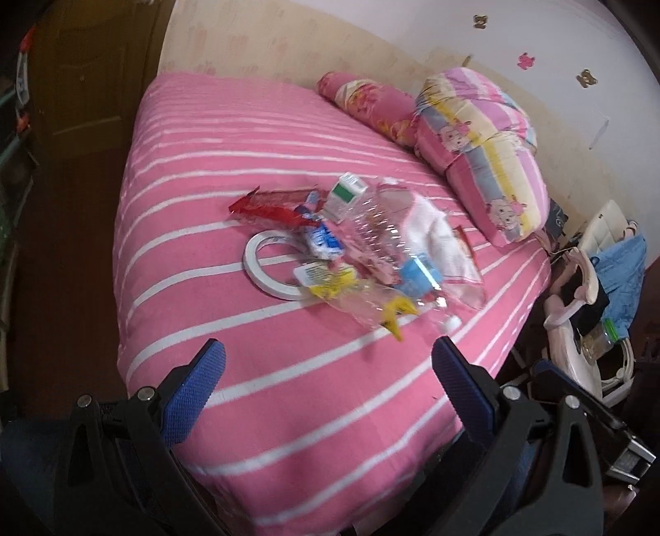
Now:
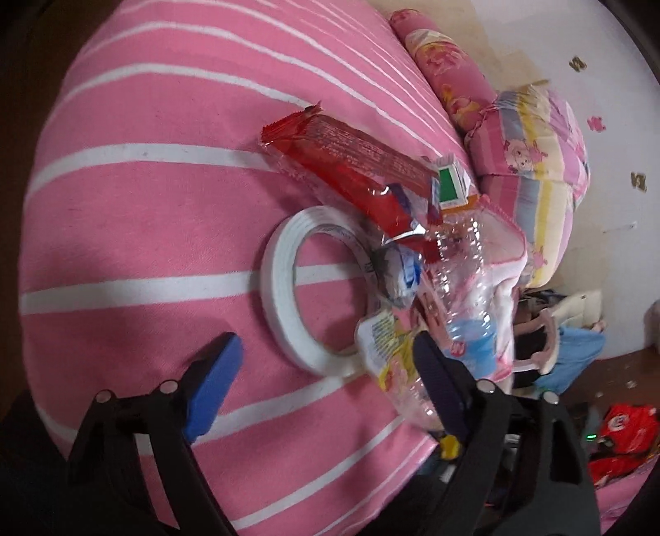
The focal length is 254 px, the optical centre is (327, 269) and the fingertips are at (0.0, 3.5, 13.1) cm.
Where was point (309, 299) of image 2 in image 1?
[272, 270]
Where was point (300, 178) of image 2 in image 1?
[254, 223]
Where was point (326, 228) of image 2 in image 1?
[274, 239]
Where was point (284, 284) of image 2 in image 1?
[254, 264]
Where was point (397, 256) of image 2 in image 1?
[306, 235]
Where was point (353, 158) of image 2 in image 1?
[268, 204]
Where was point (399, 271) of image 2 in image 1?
[310, 241]
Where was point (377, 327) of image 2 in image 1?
[310, 270]
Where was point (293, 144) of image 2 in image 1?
[242, 208]
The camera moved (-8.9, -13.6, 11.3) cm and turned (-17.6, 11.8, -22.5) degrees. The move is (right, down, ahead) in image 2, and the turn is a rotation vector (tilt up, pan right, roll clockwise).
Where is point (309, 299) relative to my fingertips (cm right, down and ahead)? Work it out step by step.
Match in image 1: (272, 270)
Lens distortion: small
With the camera's turn undone = (272, 270) rotated by (17.6, -11.8, 22.5) degrees = (230, 153)
Disparity in y = 153 − 299 = -146 px
Pixels from centre = 153 − 269 = -116 px
Depth = (focal length × move down − pixels from centre × move ahead) / disparity = (254 × (-13.6) − (-116) × 11.3) / (-146) = (-3454.4 − (-1310.8)) / (-146) = -2143.6 / (-146) = 14.7 cm
Right of the camera = (x − centre x) × depth / focal length = (309 − 327) × 14.7 / 254 = -1.0 cm
Down from the camera = (y − centre y) × depth / focal length = (299 − 269) × 14.7 / 254 = 1.7 cm
From the fingertips = (right, down, depth) − fingertips = (-1.0, 1.7, 14.7) − (0.0, 3.5, 13.1) = (-1.0, -1.8, 1.6) cm
Between the fingers? no
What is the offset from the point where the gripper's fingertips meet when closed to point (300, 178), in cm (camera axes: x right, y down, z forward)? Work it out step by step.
Match in image 1: (254, 223)
Lens distortion: small
With the camera's turn undone = (254, 223) rotated by (17.6, -11.8, 22.5) degrees = (226, 85)
Disparity in y = 85 − 178 = -93 px
Pixels from centre = 85 − 269 = -184 px
Depth = (focal length × move down − pixels from centre × move ahead) / disparity = (254 × (-13.6) − (-184) × 11.3) / (-93) = (-3454.4 − (-2079.2)) / (-93) = -1375.2 / (-93) = 14.8 cm
Right of the camera ≈ -1.6 cm
Down from the camera ≈ -5.5 cm
From the fingertips = (right, down, depth) − fingertips = (-1.6, -5.5, 14.8) − (0.0, 3.5, 13.1) = (-1.6, -9.0, 1.7) cm
Between the fingers? no
